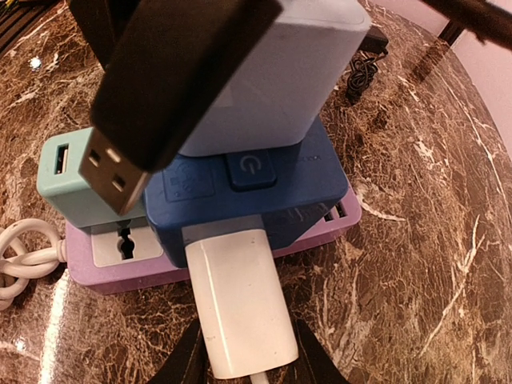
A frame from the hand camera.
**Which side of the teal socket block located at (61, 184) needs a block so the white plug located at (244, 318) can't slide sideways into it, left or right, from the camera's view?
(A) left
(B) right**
(B)

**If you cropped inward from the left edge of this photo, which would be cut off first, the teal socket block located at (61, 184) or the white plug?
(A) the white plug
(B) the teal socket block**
(B)

